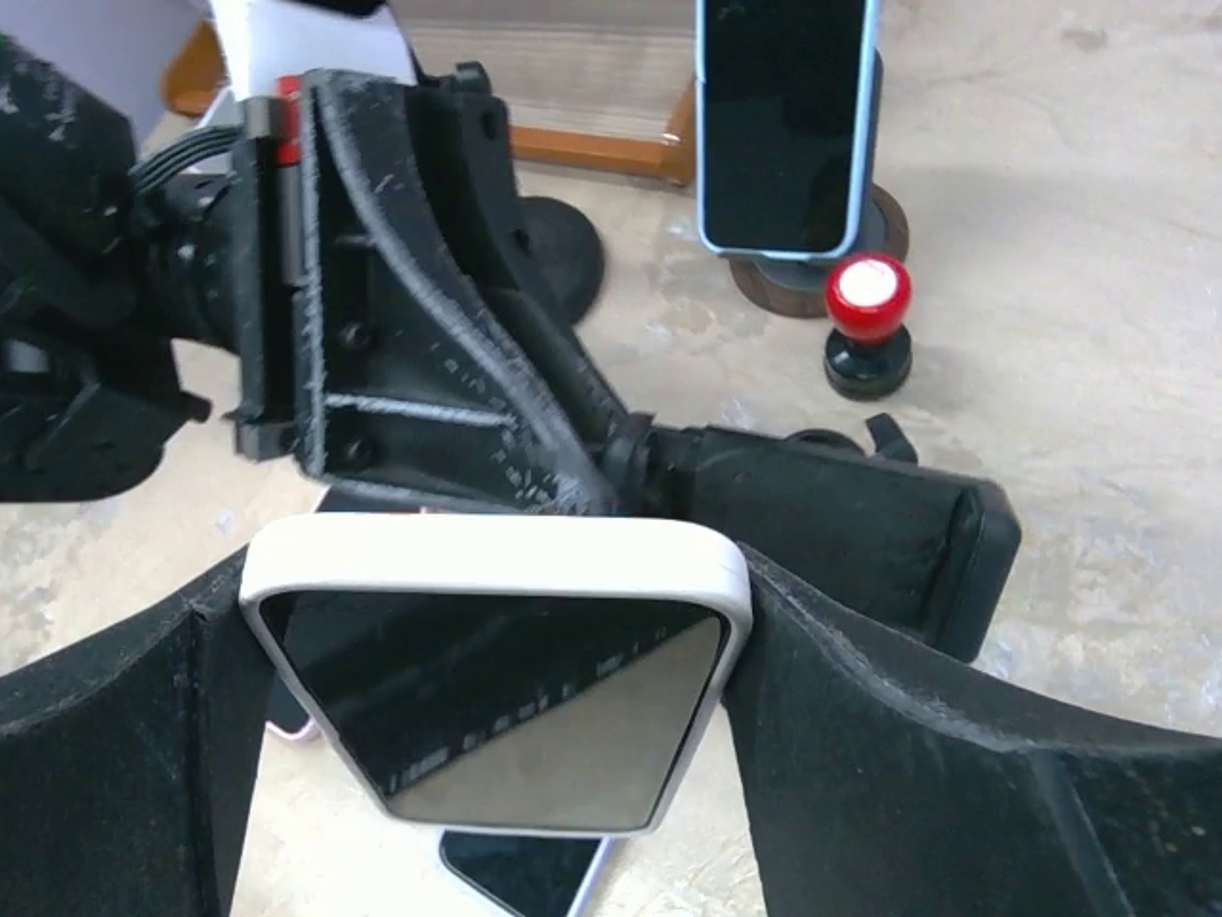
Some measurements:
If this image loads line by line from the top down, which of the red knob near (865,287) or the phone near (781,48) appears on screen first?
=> The phone.
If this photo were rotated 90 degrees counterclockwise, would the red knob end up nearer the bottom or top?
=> Top.
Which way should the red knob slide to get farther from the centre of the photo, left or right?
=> Right.
